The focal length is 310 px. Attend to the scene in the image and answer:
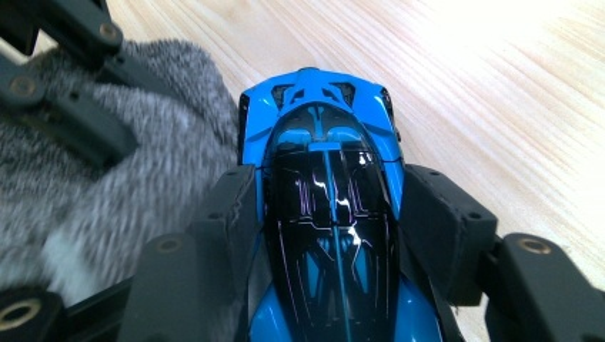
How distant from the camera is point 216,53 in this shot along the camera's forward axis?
188 mm

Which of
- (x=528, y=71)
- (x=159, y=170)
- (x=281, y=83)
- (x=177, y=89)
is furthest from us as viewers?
(x=528, y=71)

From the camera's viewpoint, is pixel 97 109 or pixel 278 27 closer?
pixel 97 109

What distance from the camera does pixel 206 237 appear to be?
0.07m

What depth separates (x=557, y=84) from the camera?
6.83 inches

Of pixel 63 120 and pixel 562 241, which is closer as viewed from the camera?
pixel 63 120

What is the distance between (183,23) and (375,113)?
15.3cm

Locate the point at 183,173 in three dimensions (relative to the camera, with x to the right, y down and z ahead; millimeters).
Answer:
(-41, 1, 106)

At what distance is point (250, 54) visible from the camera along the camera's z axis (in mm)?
187

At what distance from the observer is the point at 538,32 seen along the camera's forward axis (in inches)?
7.75

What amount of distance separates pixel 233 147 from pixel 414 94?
0.345 feet

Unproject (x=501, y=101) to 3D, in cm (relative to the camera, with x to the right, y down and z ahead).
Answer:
(10.8, -3.7, 16.7)

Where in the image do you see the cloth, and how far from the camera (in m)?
(107, 193), 0.097 m

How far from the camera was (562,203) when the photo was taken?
0.14 m

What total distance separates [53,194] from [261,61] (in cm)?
12.5

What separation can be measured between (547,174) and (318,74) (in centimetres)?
11.8

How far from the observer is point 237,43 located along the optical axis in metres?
0.19

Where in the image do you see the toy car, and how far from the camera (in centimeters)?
(328,177), 8.9 centimeters

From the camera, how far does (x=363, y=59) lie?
18.5 cm
